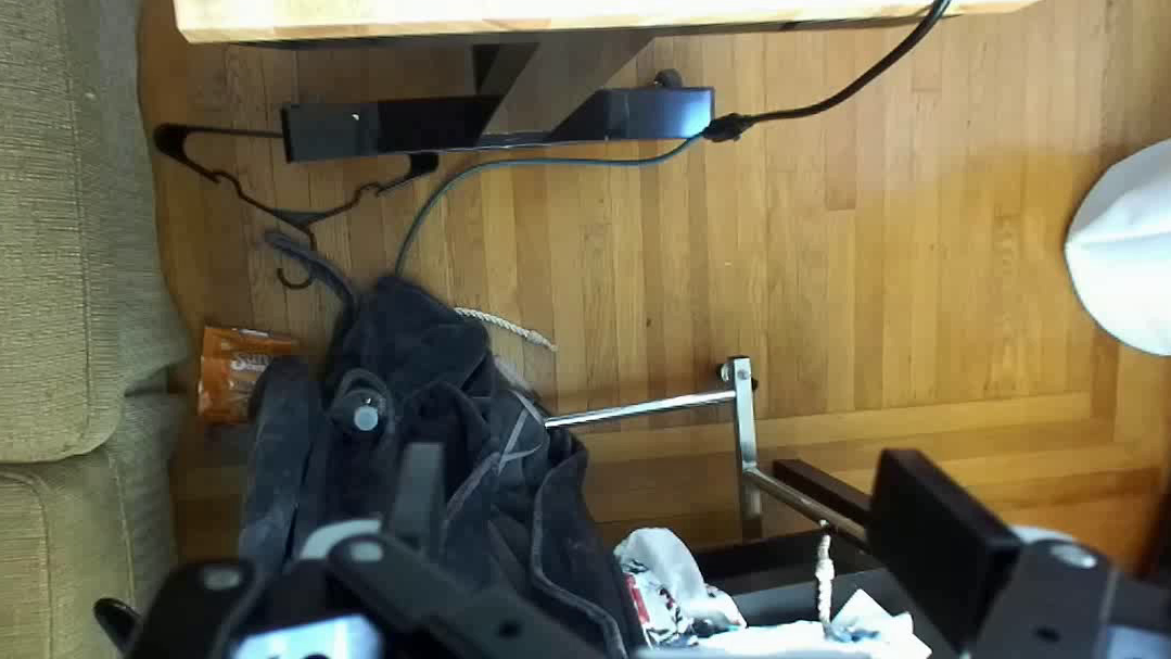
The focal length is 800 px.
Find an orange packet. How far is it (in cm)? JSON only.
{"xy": [241, 350], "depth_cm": 119.1}
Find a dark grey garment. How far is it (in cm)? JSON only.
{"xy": [511, 540], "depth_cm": 93.4}
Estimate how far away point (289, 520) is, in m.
0.710
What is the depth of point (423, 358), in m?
1.149
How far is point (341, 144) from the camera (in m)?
1.088
